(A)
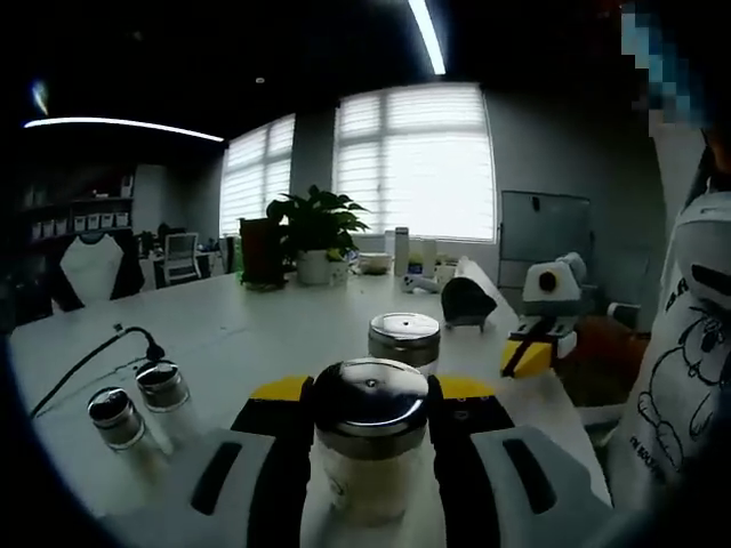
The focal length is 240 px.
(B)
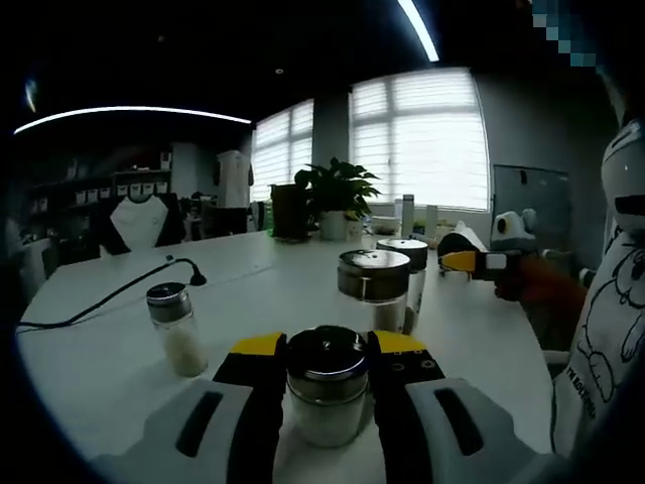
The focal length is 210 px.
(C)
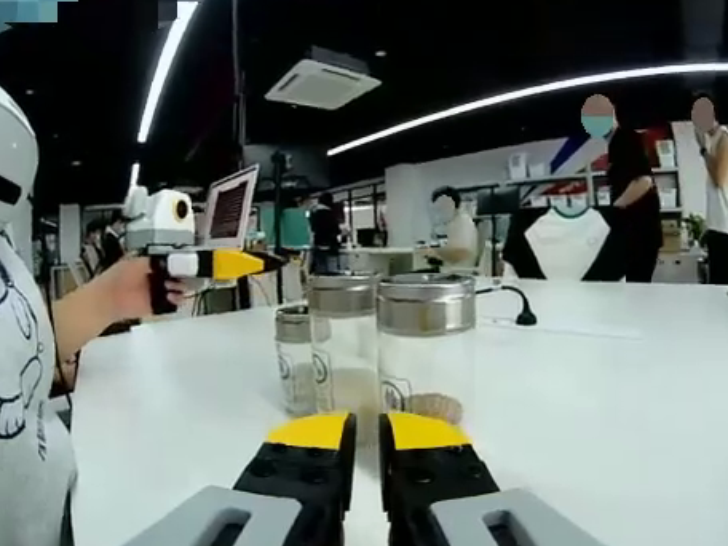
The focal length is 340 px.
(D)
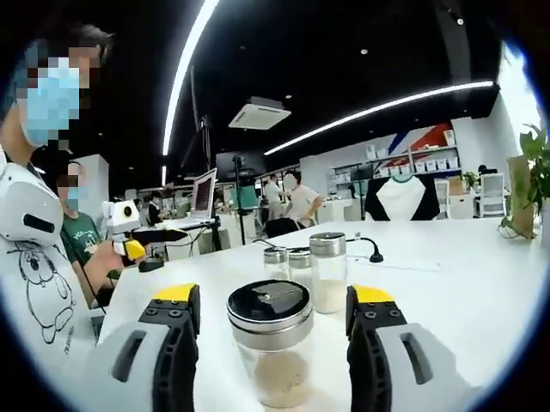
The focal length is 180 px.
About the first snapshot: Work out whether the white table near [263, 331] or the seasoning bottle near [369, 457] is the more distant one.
Comparing how far the white table near [263, 331] and the seasoning bottle near [369, 457] are from the camera, the farther is the white table.

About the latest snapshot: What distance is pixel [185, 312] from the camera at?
Pixel [185, 312] is at a depth of 0.06m.

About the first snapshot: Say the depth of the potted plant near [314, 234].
The potted plant near [314, 234] appears at a camera distance of 0.85m.

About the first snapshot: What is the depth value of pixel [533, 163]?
Pixel [533, 163] sits 1.77m from the camera.

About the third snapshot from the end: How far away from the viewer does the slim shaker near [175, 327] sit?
Along the camera's viewing axis, the slim shaker near [175, 327] is 0.14m out.

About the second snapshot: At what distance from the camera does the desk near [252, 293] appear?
Seen from the camera, the desk near [252, 293] lies at a depth of 0.37m.

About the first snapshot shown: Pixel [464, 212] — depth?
The distance between the camera and pixel [464, 212] comes out to 2.19m.

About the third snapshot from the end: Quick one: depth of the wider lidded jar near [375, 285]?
The picture puts the wider lidded jar near [375, 285] at a depth of 0.13m.

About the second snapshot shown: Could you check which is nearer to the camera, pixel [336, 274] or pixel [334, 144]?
Between pixel [334, 144] and pixel [336, 274], the nearer to the camera turns out to be pixel [336, 274].

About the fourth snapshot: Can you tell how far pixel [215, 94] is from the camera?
The camera is separated from pixel [215, 94] by 2.56m.

